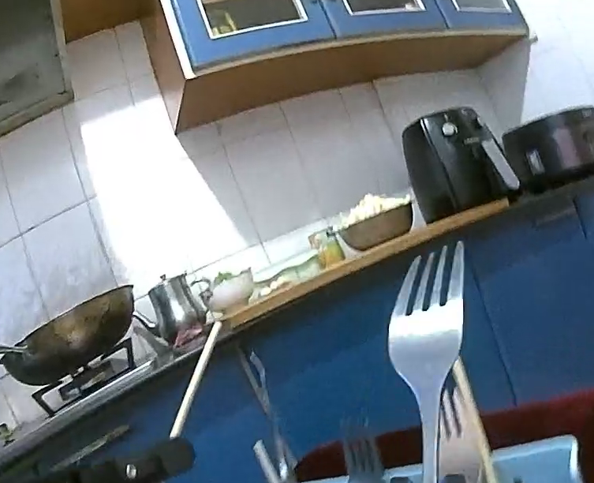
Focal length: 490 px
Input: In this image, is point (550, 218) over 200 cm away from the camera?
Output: No
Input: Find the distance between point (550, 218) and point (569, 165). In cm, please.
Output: 30.8 cm
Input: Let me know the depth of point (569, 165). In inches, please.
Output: 46.6 in
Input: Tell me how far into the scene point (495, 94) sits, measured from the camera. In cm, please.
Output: 163.0 cm
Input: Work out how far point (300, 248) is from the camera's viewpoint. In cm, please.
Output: 133.5 cm
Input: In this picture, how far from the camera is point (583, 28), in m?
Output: 1.217 m
